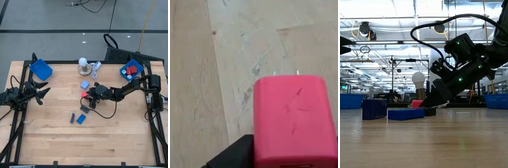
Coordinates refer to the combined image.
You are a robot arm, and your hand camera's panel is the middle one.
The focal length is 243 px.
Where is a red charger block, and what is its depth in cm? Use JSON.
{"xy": [295, 128], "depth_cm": 8.8}
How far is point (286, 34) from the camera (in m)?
0.174
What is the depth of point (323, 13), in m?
0.190
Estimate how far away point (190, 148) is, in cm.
11.9
